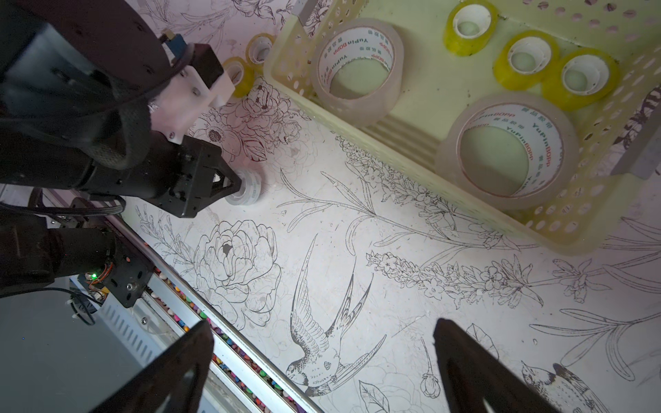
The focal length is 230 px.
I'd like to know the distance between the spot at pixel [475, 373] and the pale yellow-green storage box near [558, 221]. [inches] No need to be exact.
7 inches
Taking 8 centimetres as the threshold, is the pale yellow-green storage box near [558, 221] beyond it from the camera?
Yes
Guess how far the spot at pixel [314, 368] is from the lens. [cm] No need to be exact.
27 centimetres
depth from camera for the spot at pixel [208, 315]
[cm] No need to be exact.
31 centimetres
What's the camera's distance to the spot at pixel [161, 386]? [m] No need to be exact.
0.07 metres
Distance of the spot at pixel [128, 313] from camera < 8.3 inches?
No
